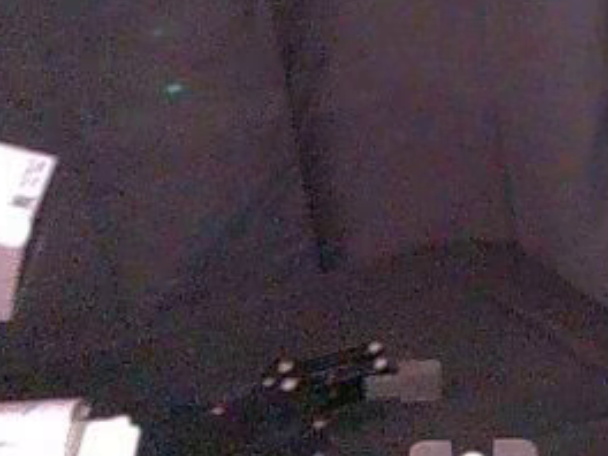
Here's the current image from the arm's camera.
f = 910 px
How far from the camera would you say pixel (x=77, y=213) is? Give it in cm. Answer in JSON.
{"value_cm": 81.9}
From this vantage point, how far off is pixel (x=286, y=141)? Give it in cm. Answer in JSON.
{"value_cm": 82.8}
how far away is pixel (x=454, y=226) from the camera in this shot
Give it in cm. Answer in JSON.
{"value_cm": 88.2}
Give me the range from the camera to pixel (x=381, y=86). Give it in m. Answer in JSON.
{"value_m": 0.822}
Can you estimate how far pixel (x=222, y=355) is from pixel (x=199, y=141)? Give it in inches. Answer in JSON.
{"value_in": 7.4}
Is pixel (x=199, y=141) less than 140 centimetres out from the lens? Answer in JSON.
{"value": true}
